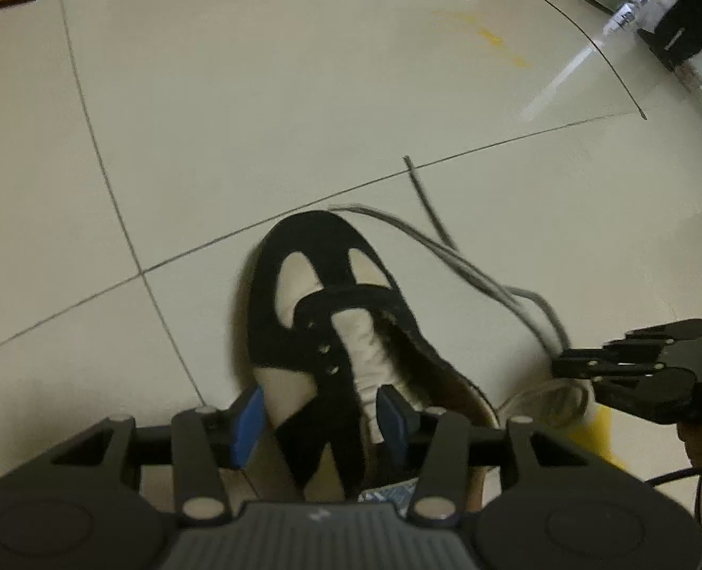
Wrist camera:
Of point (461, 235) and point (142, 229), which one is farther from the camera?
The farther one is point (461, 235).
In this photo, does point (91, 141) lie less than 20 centimetres from the point the shot was taken from? Answer yes or no.
no
Range to point (67, 43)?
It's about 26.9 centimetres away.
What's the distance from my viewpoint to point (496, 45)?
52.7 centimetres, roughly.
How far back from the lens is point (110, 166)?
Point (110, 166) sits about 24.4 centimetres away.
What's the depth of point (27, 194) in this frame?
21.3 centimetres, roughly.
If I drew a straight line from point (27, 194) to point (461, 235), how long would it be?
I get 35.3 centimetres.
